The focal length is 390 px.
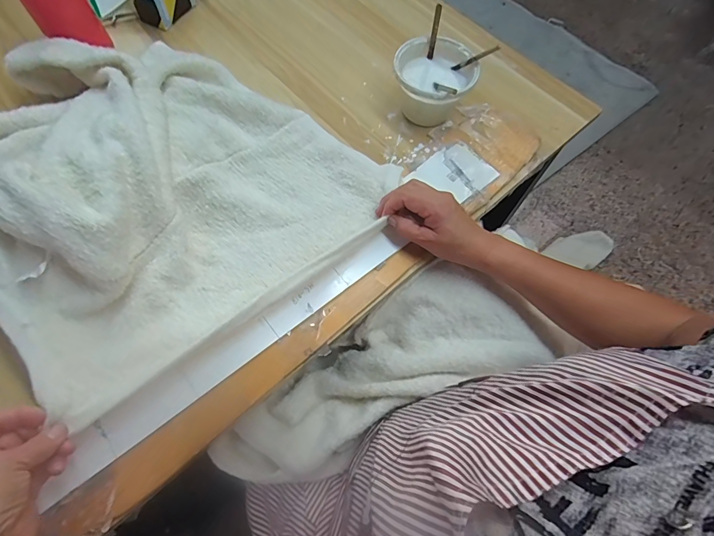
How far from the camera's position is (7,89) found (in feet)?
1.845

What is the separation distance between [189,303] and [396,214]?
9.97 inches

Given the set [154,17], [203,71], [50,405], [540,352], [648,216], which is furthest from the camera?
[648,216]

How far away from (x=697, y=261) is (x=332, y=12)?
1370 mm

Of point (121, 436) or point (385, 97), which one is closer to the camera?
point (121, 436)

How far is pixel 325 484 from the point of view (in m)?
0.471

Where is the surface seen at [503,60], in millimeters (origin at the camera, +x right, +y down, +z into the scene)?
(236, -333, 631)

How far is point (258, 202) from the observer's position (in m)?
0.492

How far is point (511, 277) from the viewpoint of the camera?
1.468 feet

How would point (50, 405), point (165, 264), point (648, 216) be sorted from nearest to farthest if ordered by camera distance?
point (50, 405) < point (165, 264) < point (648, 216)

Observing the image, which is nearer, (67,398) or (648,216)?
(67,398)

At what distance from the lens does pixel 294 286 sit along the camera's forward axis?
0.432m

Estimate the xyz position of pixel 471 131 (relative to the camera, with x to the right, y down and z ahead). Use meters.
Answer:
(0.165, -0.196, 0.565)

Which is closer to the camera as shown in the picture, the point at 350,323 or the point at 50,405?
the point at 50,405

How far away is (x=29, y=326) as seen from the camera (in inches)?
14.51

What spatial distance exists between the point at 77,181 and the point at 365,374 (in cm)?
38.2

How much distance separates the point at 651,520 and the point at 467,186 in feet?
1.352

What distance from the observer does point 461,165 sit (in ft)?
1.746

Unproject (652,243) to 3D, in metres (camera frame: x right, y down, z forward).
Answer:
(0.987, -0.083, 1.310)

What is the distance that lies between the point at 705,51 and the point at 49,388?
2525 millimetres

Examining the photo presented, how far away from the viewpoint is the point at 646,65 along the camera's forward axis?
1653 mm

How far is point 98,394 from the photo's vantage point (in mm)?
359

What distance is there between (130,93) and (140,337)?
290 mm
